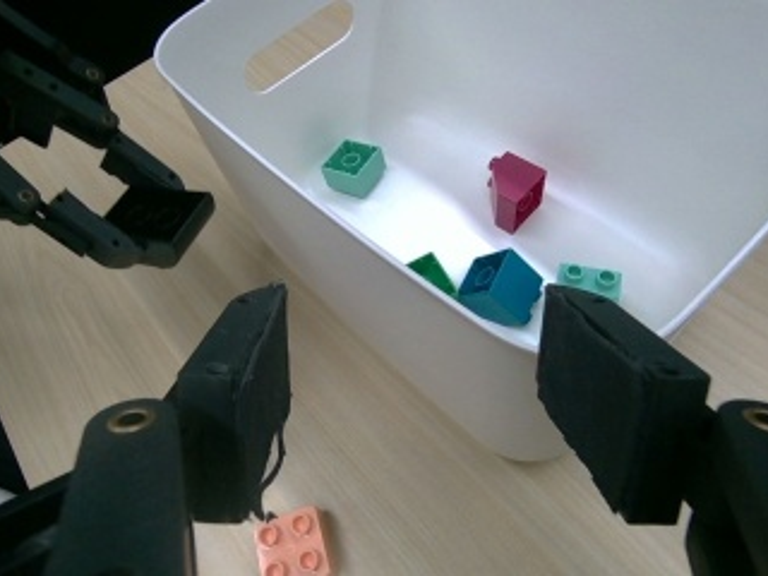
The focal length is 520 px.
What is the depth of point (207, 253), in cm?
36.8
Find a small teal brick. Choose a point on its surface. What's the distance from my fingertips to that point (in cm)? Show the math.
Where the fingertips would meet: pixel (410, 318), depth ≈ 11.2 cm
Small teal brick: pixel (502, 284), depth ≈ 28.1 cm
Ahead = object depth - fingertip depth = 28.1 - 11.2 = 16.9 cm
Right of the fingertips ≈ 6.3 cm
Down from the fingertips ≈ -0.8 cm
Distance = √(ahead² + right² + down²) = √(16.9² + 6.3² + (-0.8)²) = 18.1 cm
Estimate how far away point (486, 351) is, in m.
0.150
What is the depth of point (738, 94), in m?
0.225
